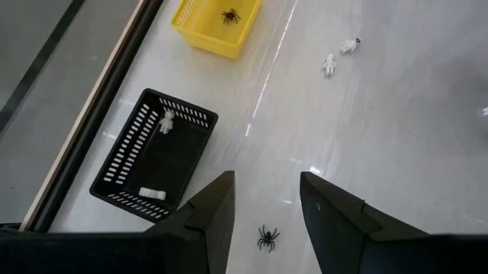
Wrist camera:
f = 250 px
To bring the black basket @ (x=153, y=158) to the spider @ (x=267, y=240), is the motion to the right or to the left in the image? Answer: right
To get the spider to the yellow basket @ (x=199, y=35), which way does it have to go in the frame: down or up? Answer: up
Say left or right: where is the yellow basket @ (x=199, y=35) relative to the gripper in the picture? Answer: left
